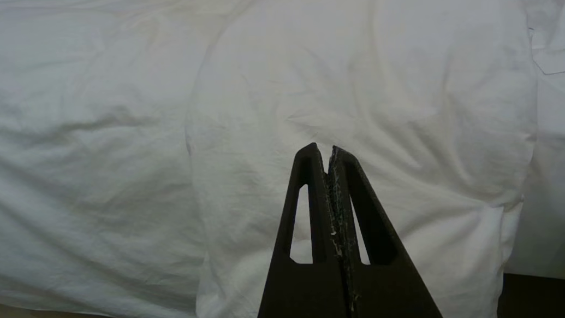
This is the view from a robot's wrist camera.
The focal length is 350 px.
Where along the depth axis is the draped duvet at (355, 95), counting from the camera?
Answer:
about 35.4 centimetres
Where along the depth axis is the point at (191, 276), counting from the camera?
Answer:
about 48.5 centimetres
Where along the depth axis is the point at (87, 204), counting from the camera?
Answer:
about 48.8 centimetres
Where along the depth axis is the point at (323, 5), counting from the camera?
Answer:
about 41.1 centimetres
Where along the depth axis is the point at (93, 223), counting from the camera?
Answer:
about 49.7 centimetres
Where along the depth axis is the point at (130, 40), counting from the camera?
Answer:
about 53.1 centimetres
